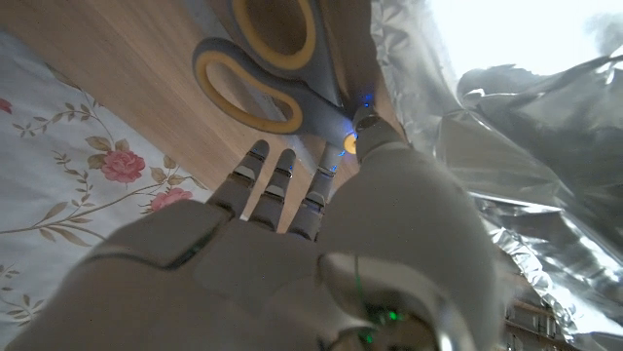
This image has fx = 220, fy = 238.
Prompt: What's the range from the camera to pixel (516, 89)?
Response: ~10.1 centimetres.

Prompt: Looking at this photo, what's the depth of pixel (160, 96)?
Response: ~22.3 centimetres.

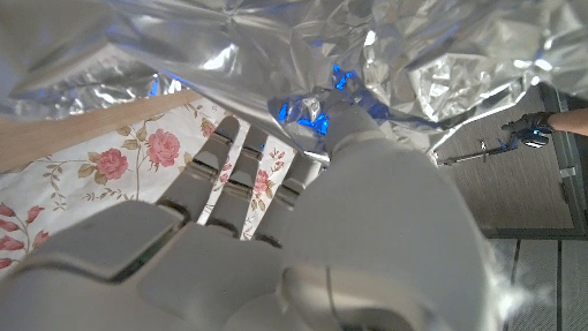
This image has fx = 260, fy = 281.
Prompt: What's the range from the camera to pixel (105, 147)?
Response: ~43.6 centimetres.

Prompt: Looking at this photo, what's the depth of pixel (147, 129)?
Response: ~47.9 centimetres.

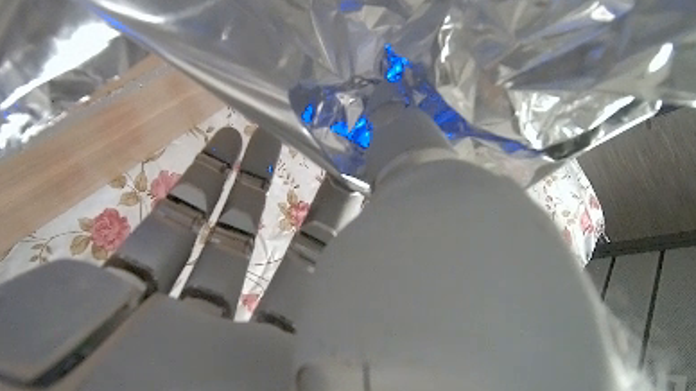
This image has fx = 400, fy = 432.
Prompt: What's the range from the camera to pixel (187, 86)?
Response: ~36.4 centimetres.

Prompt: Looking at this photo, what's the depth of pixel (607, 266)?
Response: ~215.3 centimetres.

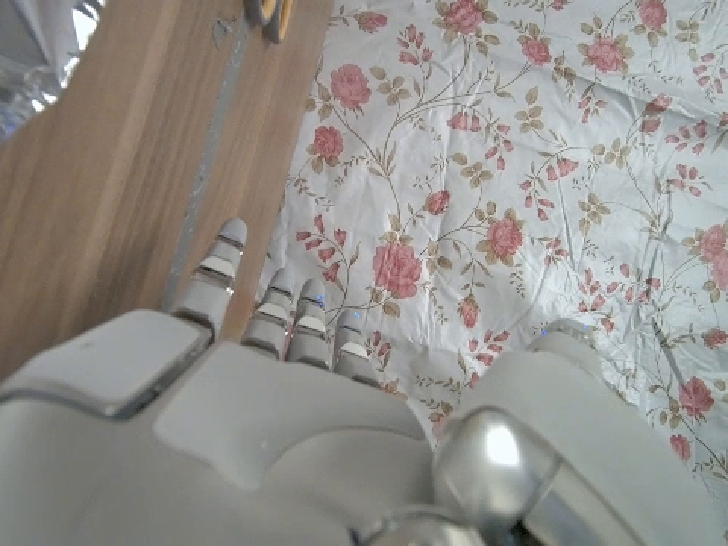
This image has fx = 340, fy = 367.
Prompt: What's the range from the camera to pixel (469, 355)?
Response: ~53.9 centimetres.

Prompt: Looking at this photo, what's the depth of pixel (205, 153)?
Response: ~23.4 centimetres.

